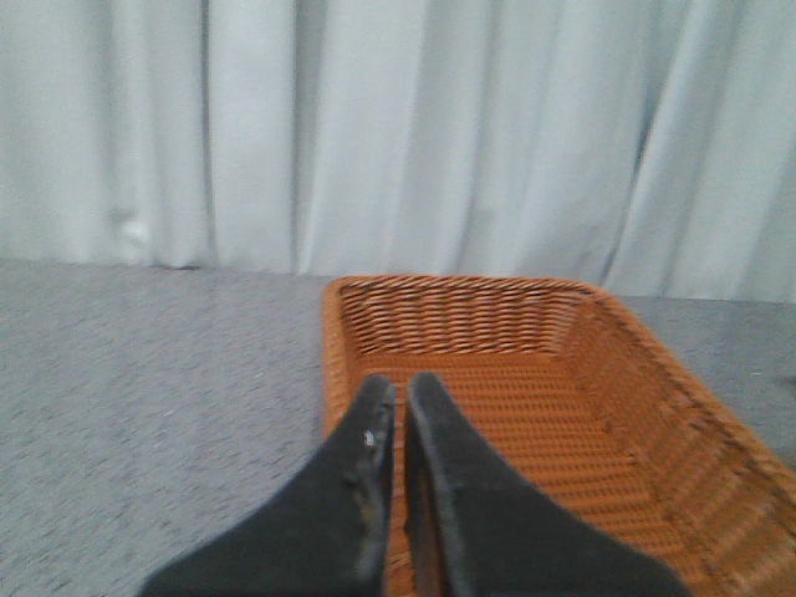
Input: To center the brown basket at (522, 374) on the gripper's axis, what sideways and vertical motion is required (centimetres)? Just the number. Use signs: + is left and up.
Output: -10.4, -17.5
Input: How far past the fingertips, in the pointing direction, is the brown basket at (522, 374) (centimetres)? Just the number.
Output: 33.1
